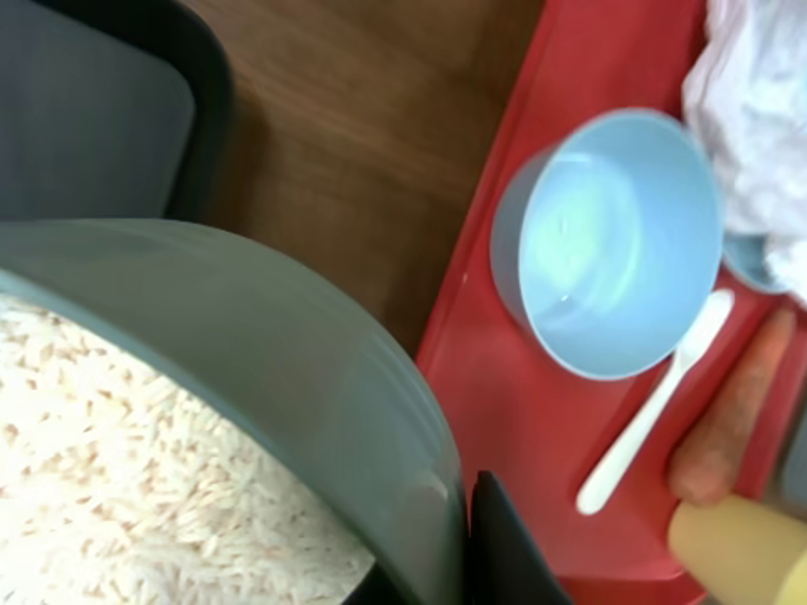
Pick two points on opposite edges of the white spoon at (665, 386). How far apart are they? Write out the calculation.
Real size ~ 16.2 cm
Edge pixels: (581, 513), (729, 291)
Size in pixels = sqrt((729 - 581)**2 + (513 - 291)**2) = 267 px
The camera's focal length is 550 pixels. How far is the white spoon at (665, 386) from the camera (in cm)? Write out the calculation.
Depth = focal length * real size / size in pixels = 550 * 16.2 / 267 = 33.4 cm
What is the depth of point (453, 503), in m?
0.076
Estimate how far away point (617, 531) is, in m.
0.347
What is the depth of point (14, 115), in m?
0.173
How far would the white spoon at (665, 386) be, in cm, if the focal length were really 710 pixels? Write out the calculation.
Depth = focal length * real size / size in pixels = 710 * 16.2 / 267 = 43.1 cm
